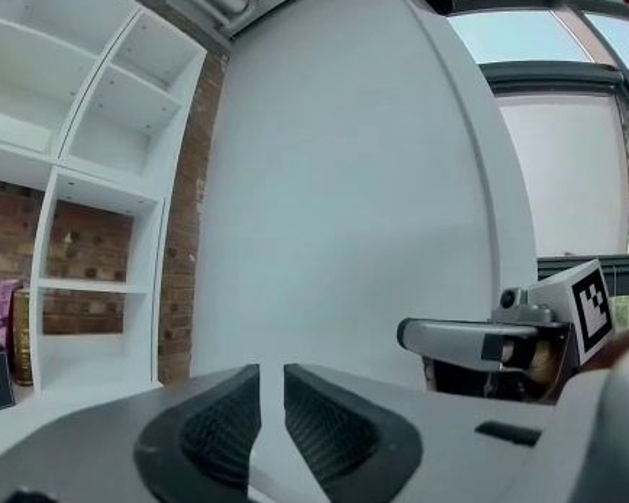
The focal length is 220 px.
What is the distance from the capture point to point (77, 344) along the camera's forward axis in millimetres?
382

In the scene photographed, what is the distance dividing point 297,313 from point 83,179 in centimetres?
67.9

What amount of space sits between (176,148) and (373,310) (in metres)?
0.726

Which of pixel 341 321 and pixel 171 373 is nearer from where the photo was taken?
pixel 341 321

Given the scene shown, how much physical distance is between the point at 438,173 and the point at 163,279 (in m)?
1.028

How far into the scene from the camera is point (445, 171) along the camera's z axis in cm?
54.1

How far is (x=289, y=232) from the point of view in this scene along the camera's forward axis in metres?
0.720

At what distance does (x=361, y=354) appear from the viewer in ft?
1.825

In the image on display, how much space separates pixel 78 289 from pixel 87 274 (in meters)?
0.317

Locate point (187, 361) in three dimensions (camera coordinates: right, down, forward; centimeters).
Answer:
(-56.8, 51.6, 82.9)

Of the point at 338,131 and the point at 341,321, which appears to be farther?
the point at 338,131

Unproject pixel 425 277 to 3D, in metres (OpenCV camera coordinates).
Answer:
(0.274, 0.062, 0.528)

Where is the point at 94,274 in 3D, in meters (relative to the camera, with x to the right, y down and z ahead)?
(-0.739, 0.075, 0.515)

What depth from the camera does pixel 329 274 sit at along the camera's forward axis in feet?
2.083

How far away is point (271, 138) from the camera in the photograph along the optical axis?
82.8cm

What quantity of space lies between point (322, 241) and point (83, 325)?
0.853 m

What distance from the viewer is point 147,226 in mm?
508

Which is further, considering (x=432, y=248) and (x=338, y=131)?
(x=338, y=131)

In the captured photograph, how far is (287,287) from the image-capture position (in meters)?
0.686

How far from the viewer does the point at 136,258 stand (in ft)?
1.706

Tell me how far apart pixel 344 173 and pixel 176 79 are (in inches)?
31.63
